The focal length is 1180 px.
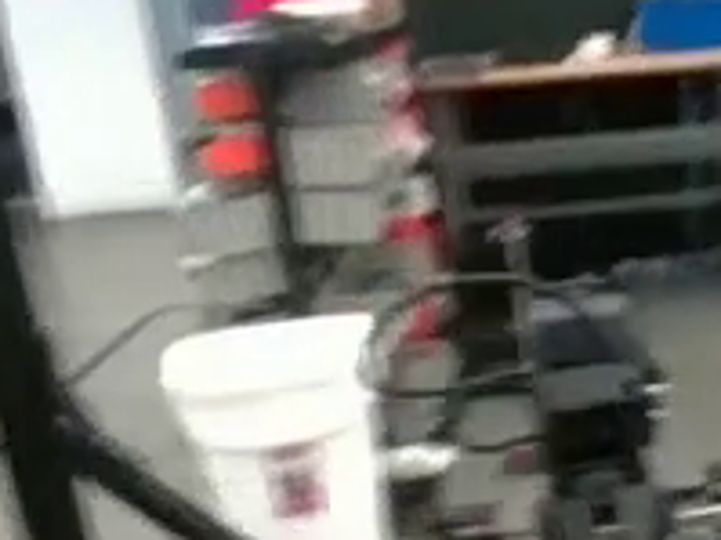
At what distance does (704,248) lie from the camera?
4.49 metres

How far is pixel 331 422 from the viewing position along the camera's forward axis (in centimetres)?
255.4

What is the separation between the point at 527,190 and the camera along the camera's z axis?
452.5 cm

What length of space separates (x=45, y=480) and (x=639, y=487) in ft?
1.29

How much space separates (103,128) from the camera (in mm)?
6119

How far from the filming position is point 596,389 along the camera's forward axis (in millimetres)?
604

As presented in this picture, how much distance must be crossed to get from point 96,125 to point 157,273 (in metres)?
0.92

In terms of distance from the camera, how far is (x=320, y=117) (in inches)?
112.51

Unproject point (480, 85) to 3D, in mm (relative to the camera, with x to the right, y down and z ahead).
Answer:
(464, -690, 4486)

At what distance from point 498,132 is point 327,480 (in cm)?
231.3

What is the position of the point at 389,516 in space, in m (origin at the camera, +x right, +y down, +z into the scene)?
(0.074, 0.591, 2.808)

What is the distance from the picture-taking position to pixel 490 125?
15.044 feet

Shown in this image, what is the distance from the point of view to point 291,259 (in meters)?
2.90

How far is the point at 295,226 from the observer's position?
2.85 metres

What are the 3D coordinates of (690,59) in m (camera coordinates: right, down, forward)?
(1.214, -0.777, 4.250)
